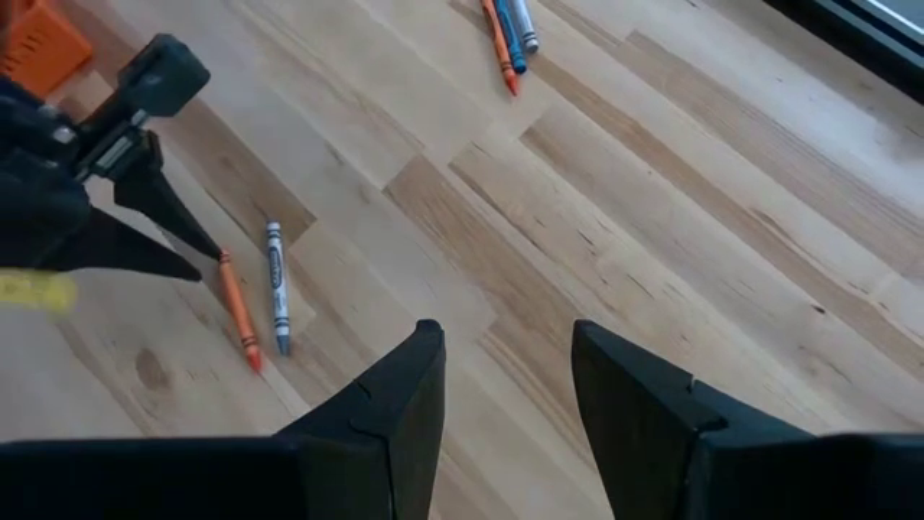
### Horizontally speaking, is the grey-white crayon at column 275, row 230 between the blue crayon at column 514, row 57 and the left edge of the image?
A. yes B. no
A.

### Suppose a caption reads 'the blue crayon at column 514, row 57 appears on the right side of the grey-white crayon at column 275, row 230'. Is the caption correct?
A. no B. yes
B.

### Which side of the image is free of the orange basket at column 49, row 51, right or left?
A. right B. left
A.

